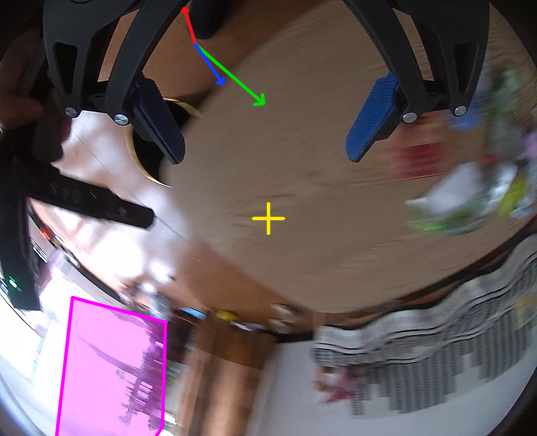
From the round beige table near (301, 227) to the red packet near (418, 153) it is 182 millimetres.
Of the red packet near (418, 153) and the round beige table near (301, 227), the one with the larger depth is the round beige table.
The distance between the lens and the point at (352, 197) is 240 millimetres.
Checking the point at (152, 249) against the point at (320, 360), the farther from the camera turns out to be the point at (152, 249).
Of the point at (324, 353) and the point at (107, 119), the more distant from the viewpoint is the point at (324, 353).
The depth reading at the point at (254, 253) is 340 millimetres.
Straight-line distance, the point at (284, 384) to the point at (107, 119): 2424 millimetres.
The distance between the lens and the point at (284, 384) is 1545 millimetres.
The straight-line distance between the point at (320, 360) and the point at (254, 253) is 952 millimetres.
